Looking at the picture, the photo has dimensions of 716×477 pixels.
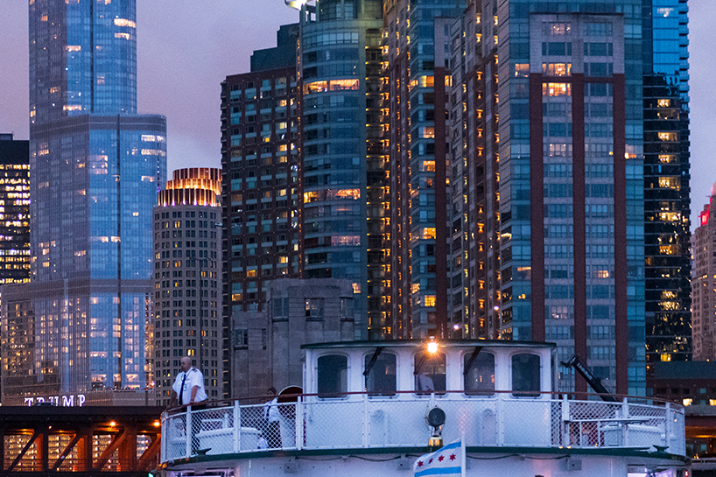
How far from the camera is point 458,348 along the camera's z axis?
5421cm

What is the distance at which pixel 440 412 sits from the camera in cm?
5117

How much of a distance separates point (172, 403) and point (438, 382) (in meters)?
13.2

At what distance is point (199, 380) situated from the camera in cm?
5787

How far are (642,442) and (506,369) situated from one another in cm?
406

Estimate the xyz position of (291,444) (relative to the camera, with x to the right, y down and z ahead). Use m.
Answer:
(-1.66, 5.16, 53.41)

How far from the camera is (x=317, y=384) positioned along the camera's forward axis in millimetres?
55205

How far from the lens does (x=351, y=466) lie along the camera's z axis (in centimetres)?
5285

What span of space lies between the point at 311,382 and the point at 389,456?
4.00 meters

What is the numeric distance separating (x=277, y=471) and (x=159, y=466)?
7.48m

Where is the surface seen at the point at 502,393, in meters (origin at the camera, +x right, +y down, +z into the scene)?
(3.60, 3.86, 53.25)

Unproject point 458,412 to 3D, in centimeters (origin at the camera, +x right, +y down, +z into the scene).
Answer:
(247, 431, 5288)

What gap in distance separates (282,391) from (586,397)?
323 inches

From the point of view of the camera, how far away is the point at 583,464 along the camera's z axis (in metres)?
54.1

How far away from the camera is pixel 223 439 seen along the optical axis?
177ft

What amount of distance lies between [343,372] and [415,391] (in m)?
2.22

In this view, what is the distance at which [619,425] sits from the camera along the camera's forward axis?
178 ft

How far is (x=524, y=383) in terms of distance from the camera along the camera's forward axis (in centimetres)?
5534
